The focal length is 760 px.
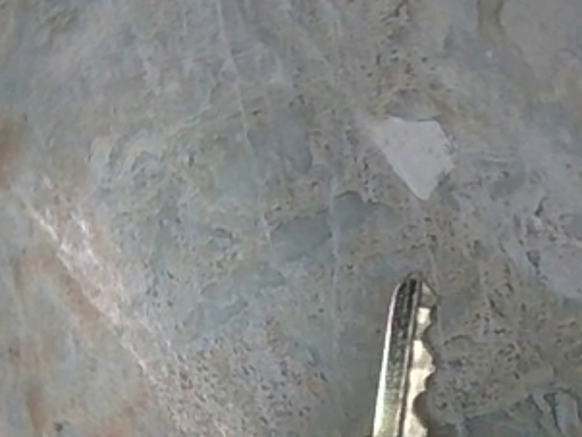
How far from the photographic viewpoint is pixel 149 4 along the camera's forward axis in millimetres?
104

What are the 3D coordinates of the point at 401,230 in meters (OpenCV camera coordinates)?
(0.014, 0.002, 0.098)

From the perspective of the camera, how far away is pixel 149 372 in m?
0.105

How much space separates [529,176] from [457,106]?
0.041 ft

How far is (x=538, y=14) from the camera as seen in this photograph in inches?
3.68

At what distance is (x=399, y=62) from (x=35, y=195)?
5.3 centimetres

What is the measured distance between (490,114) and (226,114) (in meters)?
0.034

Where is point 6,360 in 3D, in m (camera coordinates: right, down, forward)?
(-0.040, 0.020, 0.110)

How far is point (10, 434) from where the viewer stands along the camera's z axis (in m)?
0.110

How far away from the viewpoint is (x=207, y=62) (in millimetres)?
102

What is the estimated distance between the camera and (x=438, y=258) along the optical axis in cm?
9.7

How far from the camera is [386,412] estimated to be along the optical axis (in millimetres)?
99

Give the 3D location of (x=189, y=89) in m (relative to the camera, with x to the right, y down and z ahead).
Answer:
(-0.013, -0.017, 0.103)

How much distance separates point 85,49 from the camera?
0.106m

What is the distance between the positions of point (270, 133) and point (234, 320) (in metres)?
0.025

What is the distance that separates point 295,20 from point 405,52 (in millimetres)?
15

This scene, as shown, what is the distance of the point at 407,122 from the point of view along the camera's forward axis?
3.82 inches
